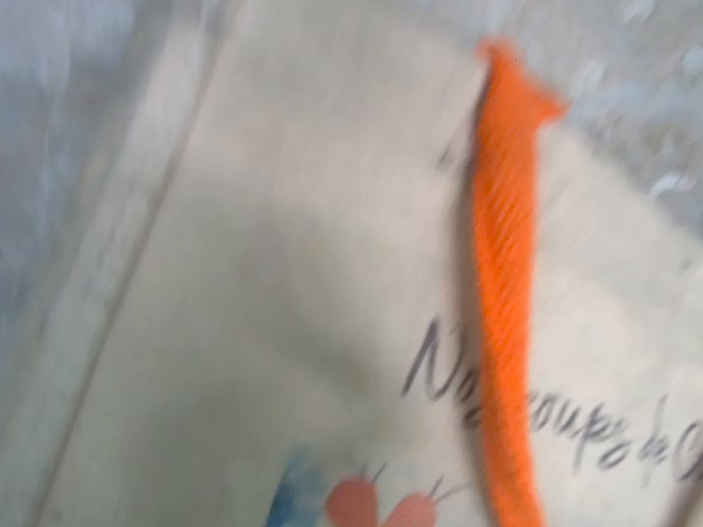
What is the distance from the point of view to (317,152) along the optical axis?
0.14 metres

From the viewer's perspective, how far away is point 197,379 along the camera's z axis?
127mm

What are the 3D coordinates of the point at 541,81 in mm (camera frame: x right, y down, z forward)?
(84, -74, 208)

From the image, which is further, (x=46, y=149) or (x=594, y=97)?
(x=594, y=97)

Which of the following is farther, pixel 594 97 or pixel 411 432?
pixel 594 97

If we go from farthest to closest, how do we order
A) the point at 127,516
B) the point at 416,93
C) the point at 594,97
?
1. the point at 594,97
2. the point at 416,93
3. the point at 127,516

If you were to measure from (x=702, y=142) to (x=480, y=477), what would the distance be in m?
0.22

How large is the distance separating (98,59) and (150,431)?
0.10 meters

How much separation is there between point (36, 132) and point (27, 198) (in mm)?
17

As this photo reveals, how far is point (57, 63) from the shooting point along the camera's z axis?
5.57 inches

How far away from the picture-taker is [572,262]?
0.15 meters

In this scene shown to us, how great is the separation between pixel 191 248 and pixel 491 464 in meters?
0.10

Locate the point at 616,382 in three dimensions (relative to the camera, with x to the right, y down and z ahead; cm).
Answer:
(9.4, 4.0, 15.8)

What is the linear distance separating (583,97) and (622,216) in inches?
3.05

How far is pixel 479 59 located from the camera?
0.495ft

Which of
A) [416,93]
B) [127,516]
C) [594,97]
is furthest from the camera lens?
[594,97]

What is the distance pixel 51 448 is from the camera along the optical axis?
120 mm

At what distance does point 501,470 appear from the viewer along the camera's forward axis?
13.5 centimetres

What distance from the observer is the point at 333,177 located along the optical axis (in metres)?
0.14

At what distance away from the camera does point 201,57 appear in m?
0.14

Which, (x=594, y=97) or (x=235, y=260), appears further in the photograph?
(x=594, y=97)

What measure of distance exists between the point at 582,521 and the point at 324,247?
122mm

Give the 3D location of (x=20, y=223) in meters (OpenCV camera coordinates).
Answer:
(-0.084, -0.009, 0.130)
